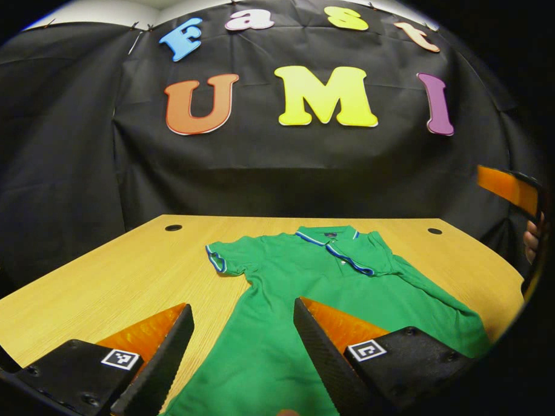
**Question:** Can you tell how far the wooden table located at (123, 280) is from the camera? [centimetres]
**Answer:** 25.4 centimetres

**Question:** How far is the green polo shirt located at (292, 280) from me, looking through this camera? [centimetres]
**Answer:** 29.6 centimetres

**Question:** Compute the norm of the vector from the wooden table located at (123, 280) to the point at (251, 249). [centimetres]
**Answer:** 27.9 centimetres

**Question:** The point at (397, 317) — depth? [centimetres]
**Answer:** 19.5 centimetres

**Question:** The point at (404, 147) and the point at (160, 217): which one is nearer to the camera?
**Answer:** the point at (404, 147)

